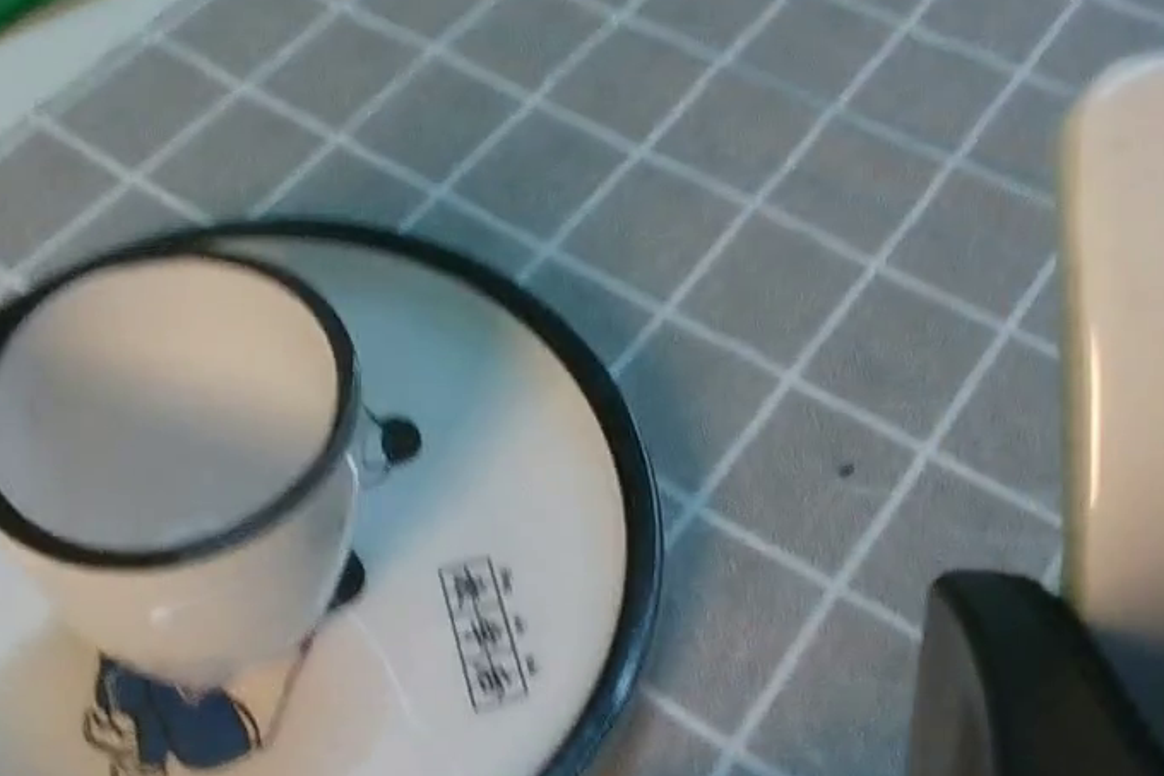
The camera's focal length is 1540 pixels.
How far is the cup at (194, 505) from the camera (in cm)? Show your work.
True size ≈ 9.0 cm
Endpoints: (100, 265), (259, 668)
Apparent size = sqrt((259 - 100)^2 + (668 - 265)^2) = 433 px
Distance from the camera = focal length * true size / apparent size = 1540 * 9.0 / 433 = 32.0 cm
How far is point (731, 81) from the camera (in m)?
0.480
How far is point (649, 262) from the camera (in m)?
0.432
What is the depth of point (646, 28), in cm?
49.7
